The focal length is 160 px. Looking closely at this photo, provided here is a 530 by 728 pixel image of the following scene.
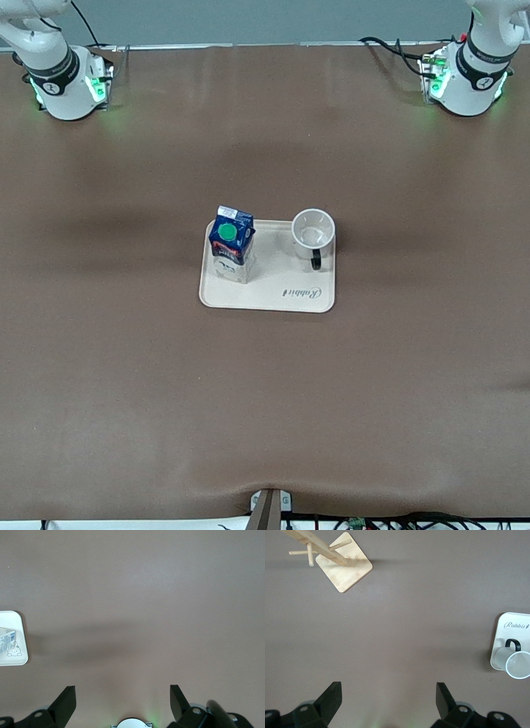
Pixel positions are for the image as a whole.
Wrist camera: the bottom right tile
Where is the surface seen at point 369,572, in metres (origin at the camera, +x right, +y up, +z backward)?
(-0.109, 0.218, -0.594)

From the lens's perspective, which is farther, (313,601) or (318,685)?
(318,685)

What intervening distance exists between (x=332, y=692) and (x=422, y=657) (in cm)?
52.3

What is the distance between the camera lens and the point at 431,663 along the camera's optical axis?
63.1cm

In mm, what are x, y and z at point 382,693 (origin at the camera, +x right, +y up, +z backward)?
(-67, -263, -663)

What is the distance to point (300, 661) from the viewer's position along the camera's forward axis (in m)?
0.666

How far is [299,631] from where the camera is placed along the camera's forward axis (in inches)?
25.48

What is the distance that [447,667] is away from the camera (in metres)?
0.629

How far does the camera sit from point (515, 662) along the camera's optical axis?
0.609 m

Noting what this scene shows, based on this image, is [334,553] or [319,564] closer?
[334,553]

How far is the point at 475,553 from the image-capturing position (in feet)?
1.843

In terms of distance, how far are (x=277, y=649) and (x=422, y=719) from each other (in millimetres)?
673

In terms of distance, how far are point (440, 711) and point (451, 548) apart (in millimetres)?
581

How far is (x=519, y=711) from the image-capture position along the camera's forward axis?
637 mm

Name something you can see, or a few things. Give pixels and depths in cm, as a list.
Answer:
- cup (515, 662): 60.9 cm

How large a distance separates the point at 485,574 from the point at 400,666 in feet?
1.522

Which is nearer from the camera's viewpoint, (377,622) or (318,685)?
(377,622)

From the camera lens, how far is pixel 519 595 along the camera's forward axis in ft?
1.882
